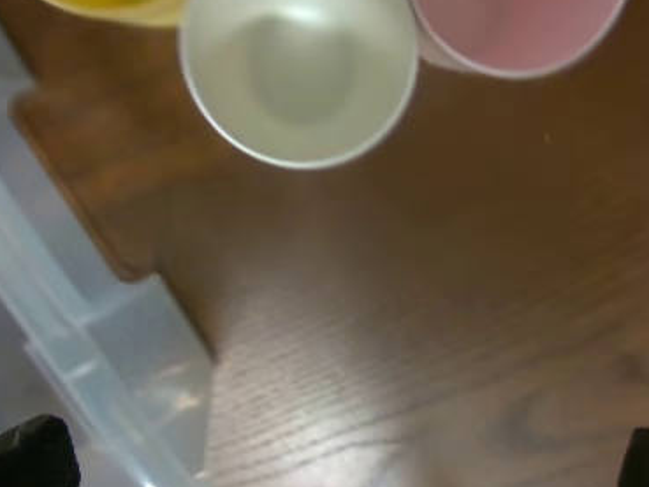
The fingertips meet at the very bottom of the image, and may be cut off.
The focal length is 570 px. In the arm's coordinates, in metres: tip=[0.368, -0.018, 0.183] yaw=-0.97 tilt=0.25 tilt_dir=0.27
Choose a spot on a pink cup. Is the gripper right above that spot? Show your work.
Pink cup: pixel (517, 6)
Going straight down, the gripper lands at: (309, 257)
Error right in the picture ≈ 0.097 m
Error up in the picture ≈ 0.119 m
Picture right, in the arm's axes = (cos(yaw), sin(yaw)) = (cos(-0.97), sin(-0.97)) = (0.565, -0.825)
Picture up, in the arm's axes = (-sin(yaw), cos(yaw)) = (0.825, 0.565)
Move = error right × picture right + error up × picture up = 0.097 × (0.565, -0.825) + 0.119 × (0.825, 0.565) = (0.153, -0.013) m
Goal = tip + move = (0.368, -0.018) + (0.153, -0.013) = (0.521, -0.031) m
Length of the move = √(0.153² + (-0.013)²) = 0.154 m
Lined up (within 0.02 m)? 0.154 ≥ 0.02, so no
